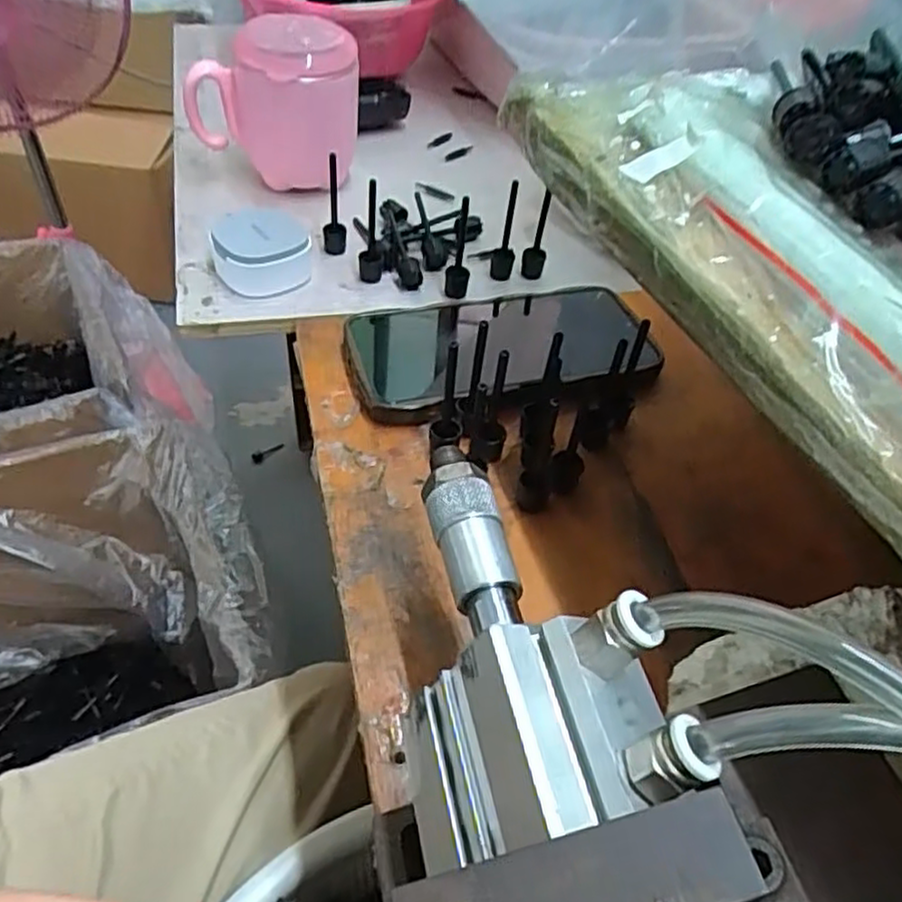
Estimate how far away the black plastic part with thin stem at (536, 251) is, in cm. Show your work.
Edges: (549, 190), (527, 280)
Actual size ≈ 5.9 cm
Size in pixels = sqrt((549 - 527)^2 + (280 - 190)^2) = 93 px
Focal length ≈ 720 px
Depth = focal length * actual size / size in pixels = 720 * 5.9 / 93 = 45.7 cm
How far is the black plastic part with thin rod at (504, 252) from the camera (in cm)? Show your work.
Edges: (518, 181), (496, 280)
Actual size ≈ 6.4 cm
Size in pixels = sqrt((518 - 496)^2 + (280 - 181)^2) = 101 px
Depth = focal length * actual size / size in pixels = 720 * 6.4 / 101 = 45.6 cm
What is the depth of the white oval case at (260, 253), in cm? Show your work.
Edges: (211, 253), (311, 253)
Actual size ≈ 6.2 cm
Size in pixels = 311 - 211 = 100 px
Depth = focal length * actual size / size in pixels = 720 * 6.2 / 100 = 44.6 cm
